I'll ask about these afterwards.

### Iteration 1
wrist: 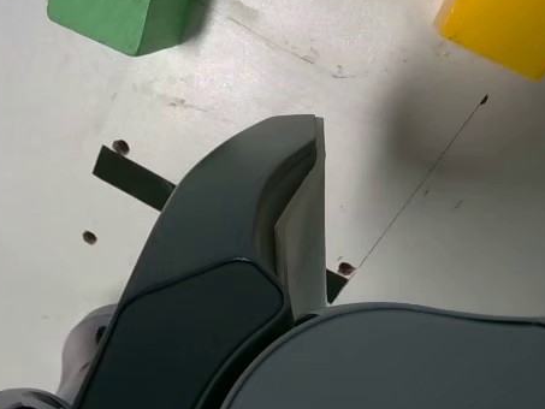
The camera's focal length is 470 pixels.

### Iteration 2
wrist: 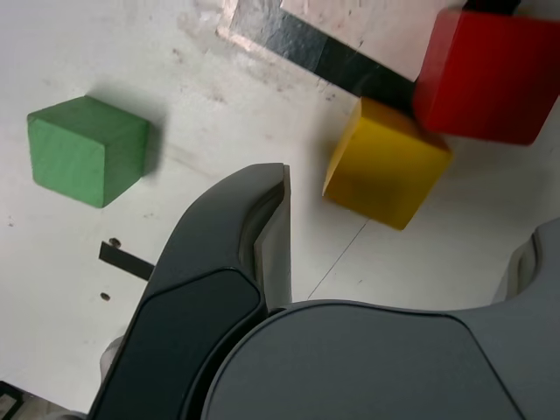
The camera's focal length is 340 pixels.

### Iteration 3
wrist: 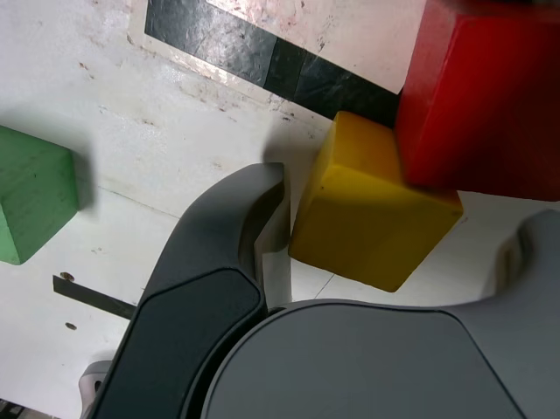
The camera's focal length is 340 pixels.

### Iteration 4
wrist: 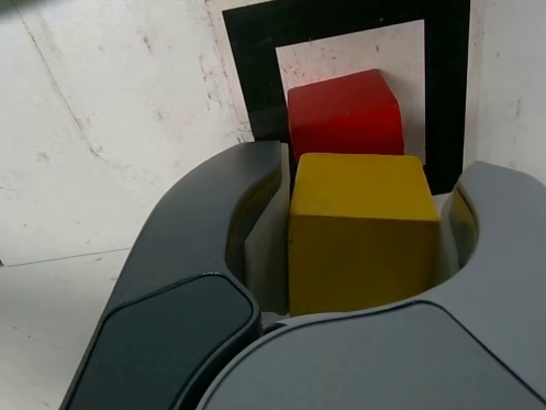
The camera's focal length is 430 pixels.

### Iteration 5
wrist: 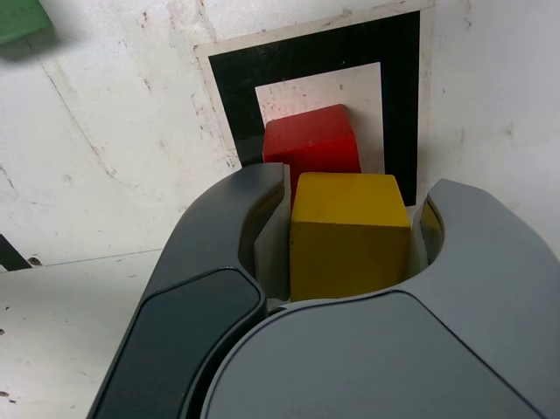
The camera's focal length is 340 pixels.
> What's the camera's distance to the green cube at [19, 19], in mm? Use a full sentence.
Relative to the camera, the green cube at [19, 19] sits at a depth of 142 mm.
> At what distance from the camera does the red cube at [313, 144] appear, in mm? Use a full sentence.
The camera is separated from the red cube at [313, 144] by 144 mm.
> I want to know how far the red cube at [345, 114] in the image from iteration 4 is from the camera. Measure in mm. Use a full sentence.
The red cube at [345, 114] in the image from iteration 4 lies at roughly 152 mm from the camera.
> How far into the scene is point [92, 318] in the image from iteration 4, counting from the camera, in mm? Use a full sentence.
Point [92, 318] in the image from iteration 4 lies at roughly 277 mm from the camera.
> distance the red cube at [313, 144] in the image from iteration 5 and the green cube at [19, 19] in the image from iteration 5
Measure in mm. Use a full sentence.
In the real scene, the red cube at [313, 144] in the image from iteration 5 and the green cube at [19, 19] in the image from iteration 5 are separated by 134 mm, point to point.
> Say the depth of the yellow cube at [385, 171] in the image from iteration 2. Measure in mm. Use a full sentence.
Seen from the camera, the yellow cube at [385, 171] in the image from iteration 2 lies at a depth of 141 mm.
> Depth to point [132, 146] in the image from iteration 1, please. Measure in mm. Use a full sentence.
Relative to the camera, point [132, 146] in the image from iteration 1 sits at a depth of 252 mm.
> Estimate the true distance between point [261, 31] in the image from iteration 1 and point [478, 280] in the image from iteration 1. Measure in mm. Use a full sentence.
Going straight from point [261, 31] in the image from iteration 1 to point [478, 280] in the image from iteration 1 covers 164 mm.
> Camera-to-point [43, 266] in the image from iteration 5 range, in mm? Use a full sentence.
The image puts point [43, 266] in the image from iteration 5 at a depth of 243 mm.
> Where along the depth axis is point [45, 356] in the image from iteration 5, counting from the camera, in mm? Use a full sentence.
Point [45, 356] in the image from iteration 5 is at a depth of 310 mm.
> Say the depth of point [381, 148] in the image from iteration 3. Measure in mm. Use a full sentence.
Point [381, 148] in the image from iteration 3 has a depth from the camera of 106 mm.
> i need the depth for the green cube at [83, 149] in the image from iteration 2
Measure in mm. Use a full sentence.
Along the camera's viewing axis, the green cube at [83, 149] in the image from iteration 2 is 164 mm out.
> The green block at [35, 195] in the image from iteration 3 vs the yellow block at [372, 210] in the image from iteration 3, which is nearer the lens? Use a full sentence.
Comparing the green block at [35, 195] in the image from iteration 3 with the yellow block at [372, 210] in the image from iteration 3, the nearer to the camera is the yellow block.
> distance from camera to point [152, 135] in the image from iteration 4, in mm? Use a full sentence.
Point [152, 135] in the image from iteration 4 is at a depth of 203 mm.
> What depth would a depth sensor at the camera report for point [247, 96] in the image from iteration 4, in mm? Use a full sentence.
As far as I can tell, point [247, 96] in the image from iteration 4 is 192 mm from the camera.
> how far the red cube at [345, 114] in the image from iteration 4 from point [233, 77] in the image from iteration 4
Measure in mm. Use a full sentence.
Measured point to point, the red cube at [345, 114] in the image from iteration 4 and point [233, 77] in the image from iteration 4 are 61 mm apart.
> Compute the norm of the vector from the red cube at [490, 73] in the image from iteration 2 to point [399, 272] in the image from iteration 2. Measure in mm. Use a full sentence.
As the crow flies, the red cube at [490, 73] in the image from iteration 2 to point [399, 272] in the image from iteration 2 is 129 mm.
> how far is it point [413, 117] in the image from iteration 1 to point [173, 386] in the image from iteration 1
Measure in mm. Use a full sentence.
The actual distance between point [413, 117] in the image from iteration 1 and point [173, 386] in the image from iteration 1 is close to 178 mm.
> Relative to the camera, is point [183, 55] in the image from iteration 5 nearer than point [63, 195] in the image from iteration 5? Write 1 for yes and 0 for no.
1
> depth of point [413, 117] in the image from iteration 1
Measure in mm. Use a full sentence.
The camera sees point [413, 117] in the image from iteration 1 at a depth of 210 mm.
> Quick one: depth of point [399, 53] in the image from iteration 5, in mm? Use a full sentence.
Point [399, 53] in the image from iteration 5 sits 161 mm from the camera.
